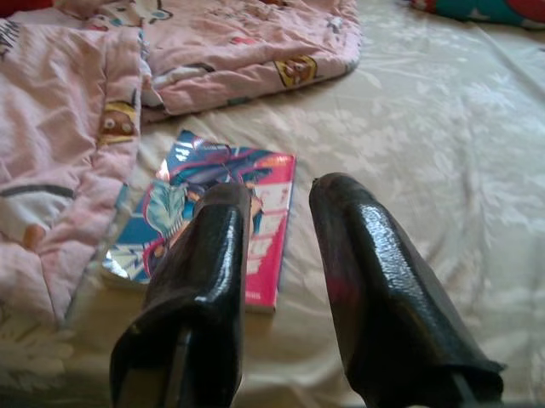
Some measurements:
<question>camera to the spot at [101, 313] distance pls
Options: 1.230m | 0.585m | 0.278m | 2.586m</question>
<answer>0.278m</answer>
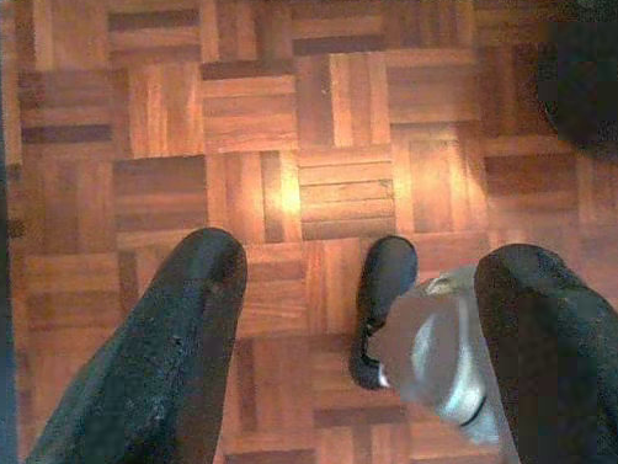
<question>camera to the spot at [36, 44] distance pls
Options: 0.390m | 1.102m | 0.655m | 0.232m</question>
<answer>0.655m</answer>
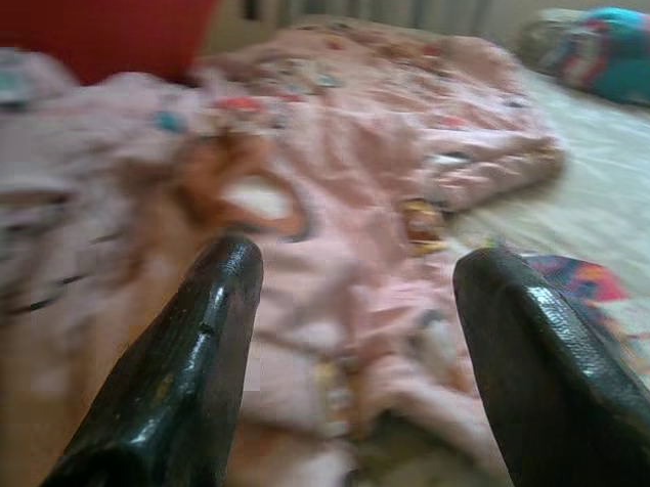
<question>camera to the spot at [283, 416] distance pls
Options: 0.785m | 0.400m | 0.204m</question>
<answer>0.204m</answer>
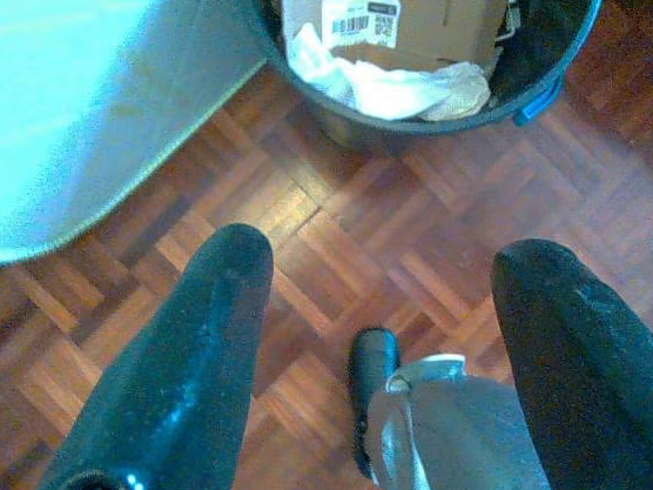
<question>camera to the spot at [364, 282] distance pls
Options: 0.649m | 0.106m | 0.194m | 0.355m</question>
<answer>0.649m</answer>
